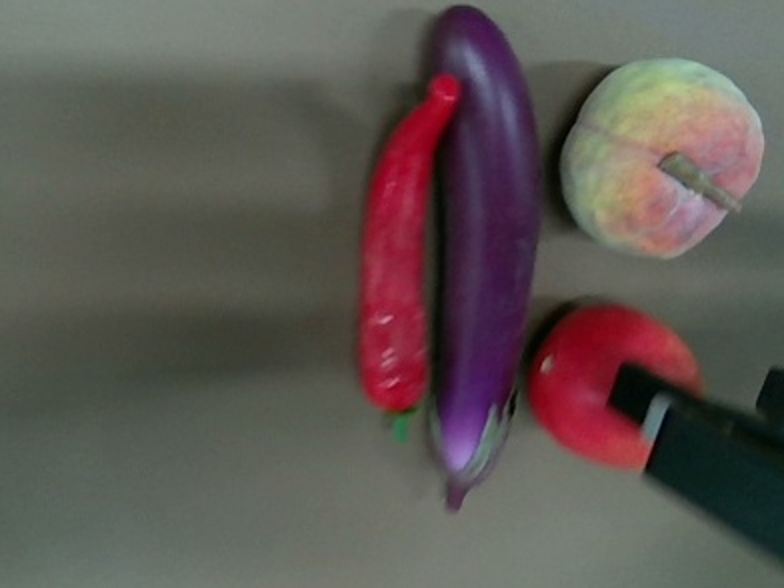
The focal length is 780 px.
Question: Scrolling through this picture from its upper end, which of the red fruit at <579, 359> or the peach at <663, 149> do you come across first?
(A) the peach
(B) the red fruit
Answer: A

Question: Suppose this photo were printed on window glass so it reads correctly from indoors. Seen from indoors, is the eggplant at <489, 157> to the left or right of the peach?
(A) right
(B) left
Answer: B

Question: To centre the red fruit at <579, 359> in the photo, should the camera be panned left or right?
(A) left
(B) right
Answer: B

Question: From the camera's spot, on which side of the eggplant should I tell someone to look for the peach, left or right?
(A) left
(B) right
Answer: B

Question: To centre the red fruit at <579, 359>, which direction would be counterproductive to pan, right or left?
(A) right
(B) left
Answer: B

